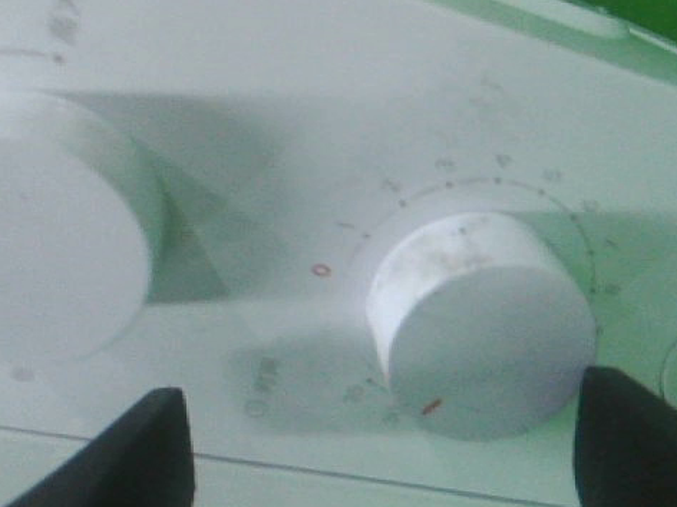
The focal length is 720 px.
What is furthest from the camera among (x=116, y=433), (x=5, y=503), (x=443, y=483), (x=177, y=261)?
(x=443, y=483)

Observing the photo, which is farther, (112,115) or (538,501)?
(538,501)

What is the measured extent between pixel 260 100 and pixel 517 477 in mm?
96

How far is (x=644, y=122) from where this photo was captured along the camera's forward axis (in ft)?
0.372

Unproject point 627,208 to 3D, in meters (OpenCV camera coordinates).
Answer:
(0.049, -0.008, 0.120)

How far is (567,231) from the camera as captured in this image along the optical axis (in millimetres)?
122

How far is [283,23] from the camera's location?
103 mm

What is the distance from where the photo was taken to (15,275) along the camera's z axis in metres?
0.105

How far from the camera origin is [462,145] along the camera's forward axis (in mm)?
113

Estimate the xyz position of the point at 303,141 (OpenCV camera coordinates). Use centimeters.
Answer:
(-0.5, -1.8, 11.2)

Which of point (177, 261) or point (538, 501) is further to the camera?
point (538, 501)

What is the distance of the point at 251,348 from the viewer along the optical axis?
132mm

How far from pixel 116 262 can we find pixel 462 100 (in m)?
0.057

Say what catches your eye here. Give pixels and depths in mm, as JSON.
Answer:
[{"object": "timer knob", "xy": [481, 327], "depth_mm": 112}]

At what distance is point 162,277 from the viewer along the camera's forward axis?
0.123 metres

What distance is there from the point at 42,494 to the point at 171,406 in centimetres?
3.8

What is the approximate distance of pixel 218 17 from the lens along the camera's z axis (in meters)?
0.102
